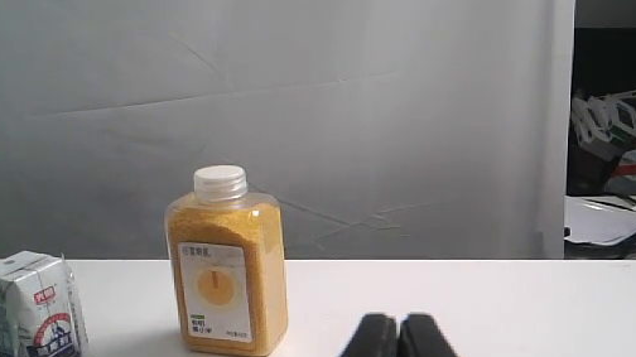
Tell me if the yellow bottle is wider than 20 centimeters. Write 1 for yes and 0 for no.

0

Need depth of the yellow bottle from the camera. Round it.

Roughly 50 centimeters from the viewpoint.

how long is the yellow bottle
Round it.

I make the yellow bottle about 16 centimeters.

